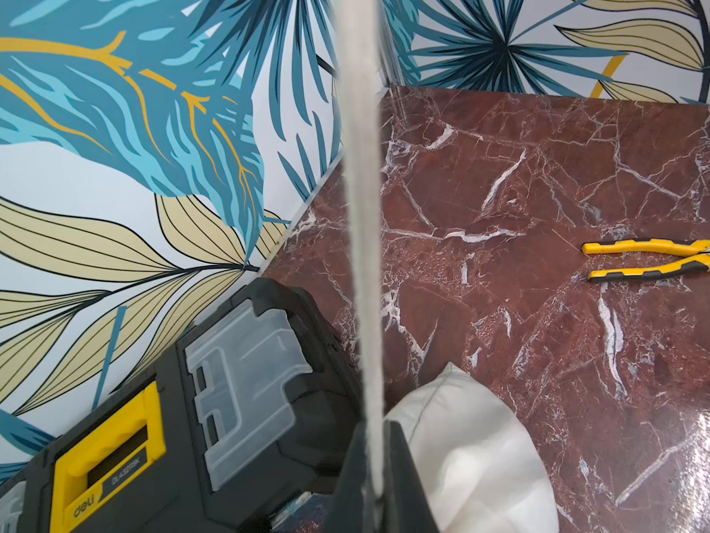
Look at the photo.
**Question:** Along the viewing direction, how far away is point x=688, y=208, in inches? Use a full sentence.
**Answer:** In this image, the depth of point x=688, y=208 is roughly 13.7in.

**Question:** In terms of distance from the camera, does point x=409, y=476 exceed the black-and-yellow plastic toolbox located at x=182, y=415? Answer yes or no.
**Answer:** no

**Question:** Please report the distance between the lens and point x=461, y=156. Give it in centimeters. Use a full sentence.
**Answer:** Point x=461, y=156 has a depth from the camera of 52.4cm.

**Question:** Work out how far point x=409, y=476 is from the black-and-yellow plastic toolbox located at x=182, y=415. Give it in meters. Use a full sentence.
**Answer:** The distance separating point x=409, y=476 and the black-and-yellow plastic toolbox located at x=182, y=415 is roughly 0.280m.

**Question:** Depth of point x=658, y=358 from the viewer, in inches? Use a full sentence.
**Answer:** Along the camera's viewing axis, point x=658, y=358 is 11.8in out.

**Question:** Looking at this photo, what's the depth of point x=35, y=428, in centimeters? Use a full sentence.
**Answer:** Point x=35, y=428 has a depth from the camera of 42.4cm.

